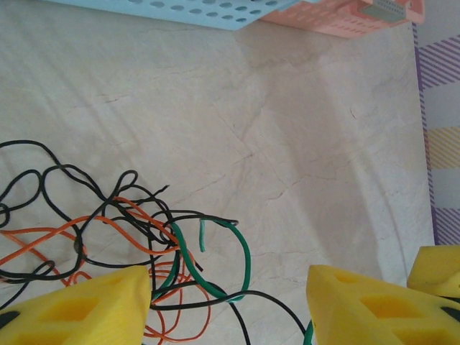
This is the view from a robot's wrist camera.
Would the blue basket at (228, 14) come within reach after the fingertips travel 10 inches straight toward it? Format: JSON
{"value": true}
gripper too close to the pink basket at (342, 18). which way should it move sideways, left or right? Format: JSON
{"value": "left"}
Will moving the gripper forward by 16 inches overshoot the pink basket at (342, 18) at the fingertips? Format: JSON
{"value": true}
